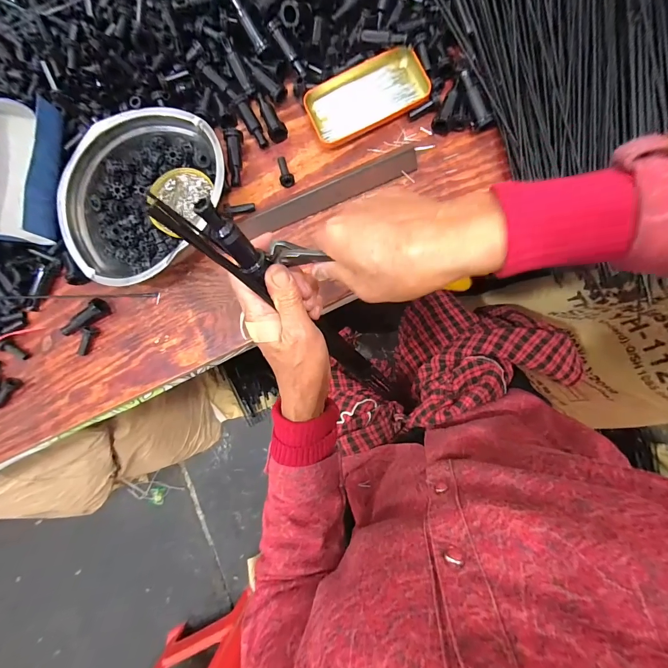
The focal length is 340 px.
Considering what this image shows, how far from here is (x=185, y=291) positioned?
436mm

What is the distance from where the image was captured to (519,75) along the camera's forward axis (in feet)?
1.221

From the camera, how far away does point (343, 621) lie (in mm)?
198

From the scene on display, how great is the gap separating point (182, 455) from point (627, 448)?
138.1 cm

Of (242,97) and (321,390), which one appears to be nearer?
(321,390)

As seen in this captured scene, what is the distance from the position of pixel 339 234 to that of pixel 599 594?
0.226 metres

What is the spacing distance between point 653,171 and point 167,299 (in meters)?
0.465

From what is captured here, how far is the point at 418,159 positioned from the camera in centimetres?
41.2

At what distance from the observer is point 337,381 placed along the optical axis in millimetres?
585

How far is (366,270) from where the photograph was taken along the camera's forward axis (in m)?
0.217

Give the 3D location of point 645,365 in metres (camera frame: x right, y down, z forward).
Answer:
(0.595, 0.060, 0.642)

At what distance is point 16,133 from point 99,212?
0.162 metres

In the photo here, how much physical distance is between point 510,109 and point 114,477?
3.810 feet

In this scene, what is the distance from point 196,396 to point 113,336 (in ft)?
2.350

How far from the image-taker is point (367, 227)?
0.700 ft

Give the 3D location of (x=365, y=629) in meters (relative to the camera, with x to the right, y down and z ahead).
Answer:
(0.017, 0.164, 0.187)

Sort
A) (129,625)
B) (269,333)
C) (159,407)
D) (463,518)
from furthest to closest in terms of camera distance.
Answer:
1. (129,625)
2. (159,407)
3. (269,333)
4. (463,518)

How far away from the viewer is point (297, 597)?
0.943 ft

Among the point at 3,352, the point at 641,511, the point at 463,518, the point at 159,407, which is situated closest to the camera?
the point at 641,511

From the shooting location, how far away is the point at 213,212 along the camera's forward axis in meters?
0.223

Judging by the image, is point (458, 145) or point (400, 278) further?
point (458, 145)

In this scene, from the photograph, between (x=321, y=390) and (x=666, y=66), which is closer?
(x=321, y=390)

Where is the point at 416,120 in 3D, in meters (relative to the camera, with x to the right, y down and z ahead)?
(0.102, -0.262, 0.413)
